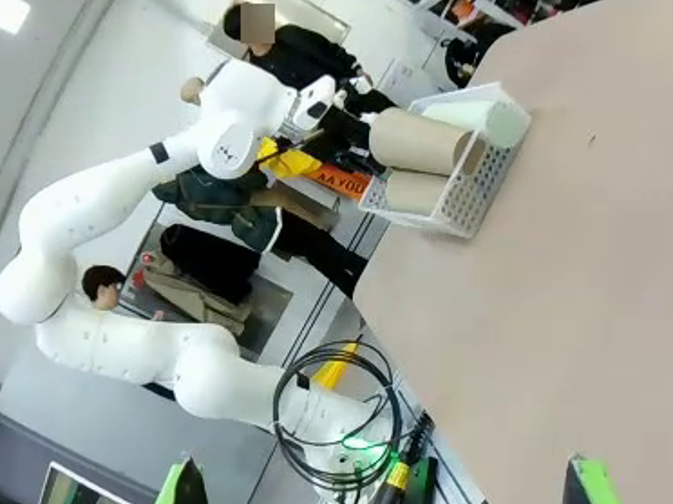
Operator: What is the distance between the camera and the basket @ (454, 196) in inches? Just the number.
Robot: 33.2
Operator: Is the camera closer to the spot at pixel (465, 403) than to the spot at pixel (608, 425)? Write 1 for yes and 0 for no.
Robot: 0
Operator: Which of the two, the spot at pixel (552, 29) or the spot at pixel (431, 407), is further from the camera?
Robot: spot at pixel (552, 29)
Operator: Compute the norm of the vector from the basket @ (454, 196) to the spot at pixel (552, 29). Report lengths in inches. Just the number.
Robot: 13.7
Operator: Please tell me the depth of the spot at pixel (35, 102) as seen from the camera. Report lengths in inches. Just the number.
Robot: 150.6
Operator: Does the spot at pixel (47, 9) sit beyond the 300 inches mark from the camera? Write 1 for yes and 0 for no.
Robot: 0
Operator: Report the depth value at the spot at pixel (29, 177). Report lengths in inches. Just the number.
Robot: 160.6
